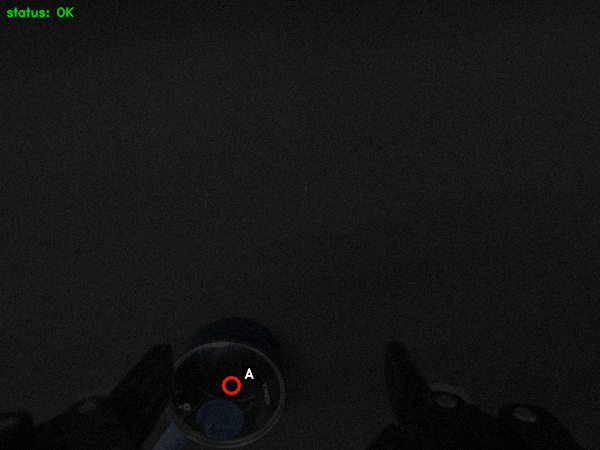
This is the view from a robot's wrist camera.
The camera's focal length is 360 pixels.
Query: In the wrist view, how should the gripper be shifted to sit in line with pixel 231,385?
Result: Left by 9.1 cm, down by 18.6 cm.
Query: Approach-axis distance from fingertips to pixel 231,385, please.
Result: 32.9 cm.
